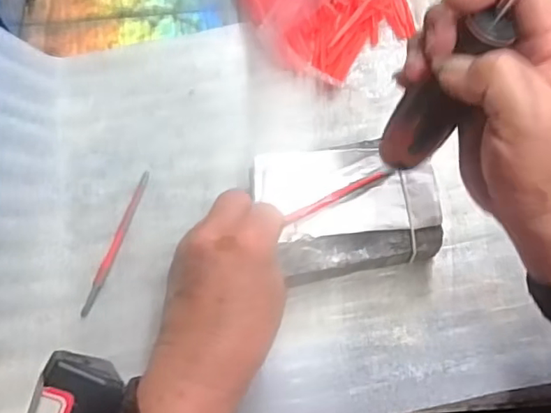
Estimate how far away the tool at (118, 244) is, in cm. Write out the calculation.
Edges: (149, 173), (81, 317)
Real span parallel to the image plane ≈ 11.1 cm
Apparent span = √((149 - 81)² + (317 - 173)²) = 159 px
Focal length ≈ 560 px
Distance = focal length · real span / apparent span = 560 · 11.1 / 159 = 39.1 cm
